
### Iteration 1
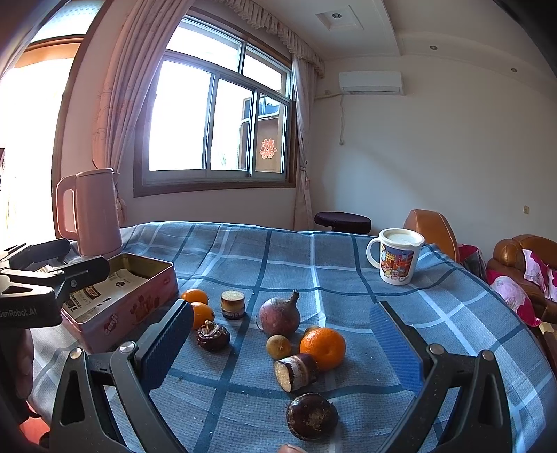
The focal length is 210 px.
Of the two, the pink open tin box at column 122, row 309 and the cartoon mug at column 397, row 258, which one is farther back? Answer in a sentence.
Depth comparison of the pink open tin box at column 122, row 309 and the cartoon mug at column 397, row 258: the farther is the cartoon mug.
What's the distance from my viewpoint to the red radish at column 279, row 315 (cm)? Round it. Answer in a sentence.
The z-distance from the camera to the red radish at column 279, row 315 is 23 cm.
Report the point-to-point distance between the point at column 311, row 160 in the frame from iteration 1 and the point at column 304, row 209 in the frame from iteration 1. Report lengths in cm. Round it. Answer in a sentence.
The Euclidean distance from the point at column 311, row 160 in the frame from iteration 1 to the point at column 304, row 209 in the frame from iteration 1 measures 68 cm.
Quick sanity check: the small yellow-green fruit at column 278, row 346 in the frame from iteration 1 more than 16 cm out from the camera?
yes

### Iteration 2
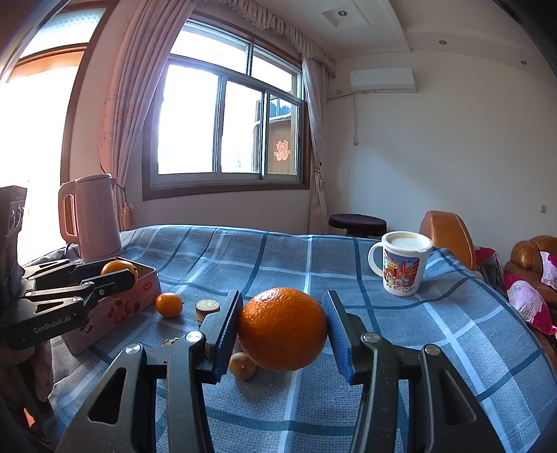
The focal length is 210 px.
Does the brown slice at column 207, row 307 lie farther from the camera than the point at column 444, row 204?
no

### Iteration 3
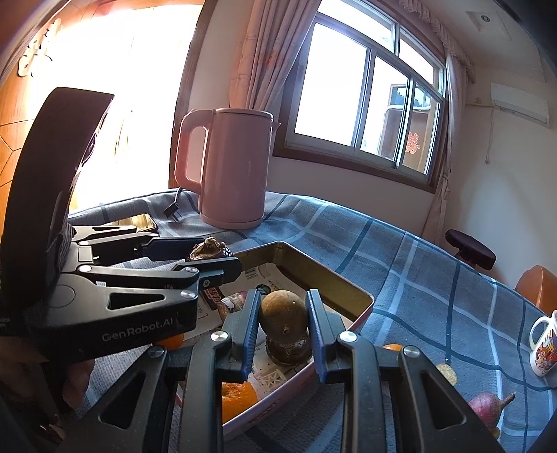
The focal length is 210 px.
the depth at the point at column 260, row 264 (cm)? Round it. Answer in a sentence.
In this image, the depth of the point at column 260, row 264 is roughly 28 cm.
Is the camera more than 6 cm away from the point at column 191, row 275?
yes

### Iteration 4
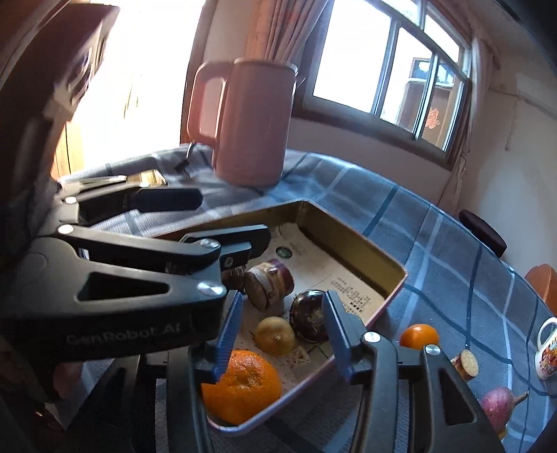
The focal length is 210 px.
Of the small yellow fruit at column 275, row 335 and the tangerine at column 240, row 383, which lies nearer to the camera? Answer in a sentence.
Measured from the camera, the closer of the small yellow fruit at column 275, row 335 and the tangerine at column 240, row 383 is the tangerine.
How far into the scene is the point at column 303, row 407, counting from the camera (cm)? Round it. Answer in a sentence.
From where the picture was taken, the point at column 303, row 407 is about 11 cm away.
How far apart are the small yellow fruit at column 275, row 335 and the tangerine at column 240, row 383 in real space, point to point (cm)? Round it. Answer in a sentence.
The distance from the small yellow fruit at column 275, row 335 to the tangerine at column 240, row 383 is 5 cm.
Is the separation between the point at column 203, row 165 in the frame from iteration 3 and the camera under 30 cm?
no
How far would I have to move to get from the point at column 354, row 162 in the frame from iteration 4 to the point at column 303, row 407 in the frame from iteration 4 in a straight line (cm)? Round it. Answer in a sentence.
A straight line from the point at column 354, row 162 in the frame from iteration 4 to the point at column 303, row 407 in the frame from iteration 4 would be 139 cm long.
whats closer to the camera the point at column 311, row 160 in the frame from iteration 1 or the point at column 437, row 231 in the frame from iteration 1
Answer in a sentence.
Between the point at column 437, row 231 in the frame from iteration 1 and the point at column 311, row 160 in the frame from iteration 1, the nearer to the camera turns out to be the point at column 437, row 231 in the frame from iteration 1.
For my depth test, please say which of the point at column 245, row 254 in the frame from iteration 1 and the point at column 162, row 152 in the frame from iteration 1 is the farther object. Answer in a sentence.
Comparing the point at column 162, row 152 in the frame from iteration 1 and the point at column 245, row 254 in the frame from iteration 1, the more distant object is the point at column 162, row 152 in the frame from iteration 1.
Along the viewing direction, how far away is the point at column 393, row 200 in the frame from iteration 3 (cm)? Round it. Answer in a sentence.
The range from the camera to the point at column 393, row 200 in the frame from iteration 3 is 161 cm.
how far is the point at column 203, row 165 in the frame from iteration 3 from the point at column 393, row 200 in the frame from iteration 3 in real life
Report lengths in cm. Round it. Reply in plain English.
Straight-line distance, the point at column 393, row 200 in the frame from iteration 3 to the point at column 203, row 165 in the frame from iteration 3: 166 cm.
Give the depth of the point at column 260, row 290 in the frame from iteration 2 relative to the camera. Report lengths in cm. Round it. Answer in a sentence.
The range from the camera to the point at column 260, row 290 in the frame from iteration 2 is 35 cm.
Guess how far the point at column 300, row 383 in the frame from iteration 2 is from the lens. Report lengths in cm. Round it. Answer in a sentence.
The estimated depth of the point at column 300, row 383 in the frame from iteration 2 from the camera is 17 cm.
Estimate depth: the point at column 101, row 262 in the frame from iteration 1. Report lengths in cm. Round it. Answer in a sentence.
The camera is separated from the point at column 101, row 262 in the frame from iteration 1 by 11 cm.
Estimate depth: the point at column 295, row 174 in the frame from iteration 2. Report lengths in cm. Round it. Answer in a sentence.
The camera is separated from the point at column 295, row 174 in the frame from iteration 2 by 232 cm.
